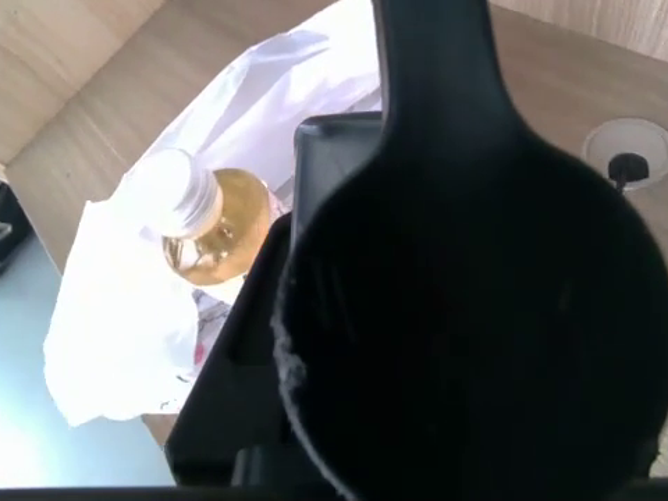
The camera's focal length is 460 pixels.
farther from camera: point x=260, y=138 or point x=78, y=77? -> Point x=78, y=77
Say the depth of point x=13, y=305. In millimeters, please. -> 1539 mm
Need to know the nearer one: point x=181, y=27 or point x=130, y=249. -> Point x=130, y=249
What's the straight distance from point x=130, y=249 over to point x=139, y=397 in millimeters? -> 102 mm
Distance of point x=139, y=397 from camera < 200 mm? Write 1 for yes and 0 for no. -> 0
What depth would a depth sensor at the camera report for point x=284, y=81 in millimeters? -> 378 mm
